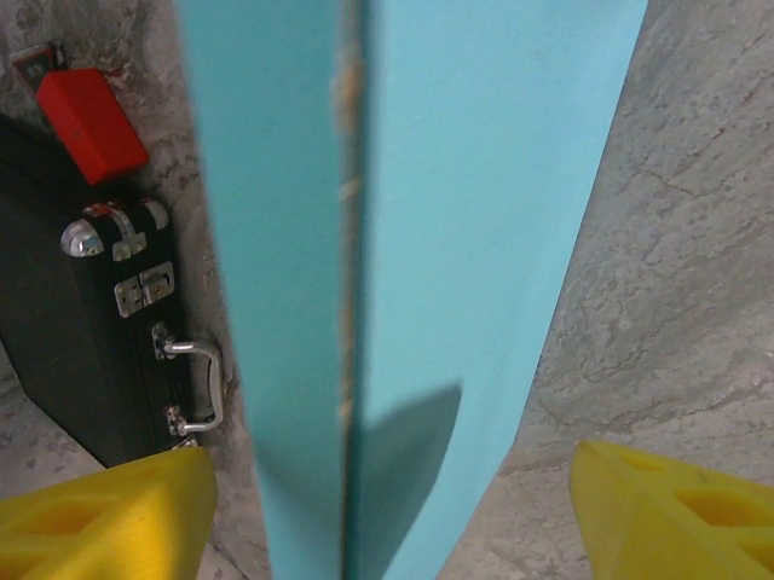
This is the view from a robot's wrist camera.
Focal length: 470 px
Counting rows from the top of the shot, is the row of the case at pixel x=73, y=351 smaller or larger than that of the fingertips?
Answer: smaller
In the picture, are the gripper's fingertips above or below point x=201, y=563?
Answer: above
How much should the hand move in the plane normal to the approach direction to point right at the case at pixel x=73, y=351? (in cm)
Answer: 22.8 to the left / 11.1 down
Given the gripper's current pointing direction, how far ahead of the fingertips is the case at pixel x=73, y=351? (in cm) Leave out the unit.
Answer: 21.8
